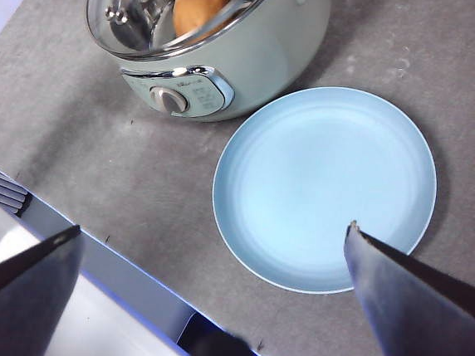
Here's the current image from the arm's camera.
Q: Which side of the lid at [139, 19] is its far side from the gripper, right or left, as the camera sees it?
A: Left
Q: For someone looking through this camera's viewfinder, is the plate at [326, 158] on their right or left?
A: Right
Q: Nudging the lid sideways with fingers on its right side in the camera's view: away from the gripper or toward the gripper?
A: Away from the gripper
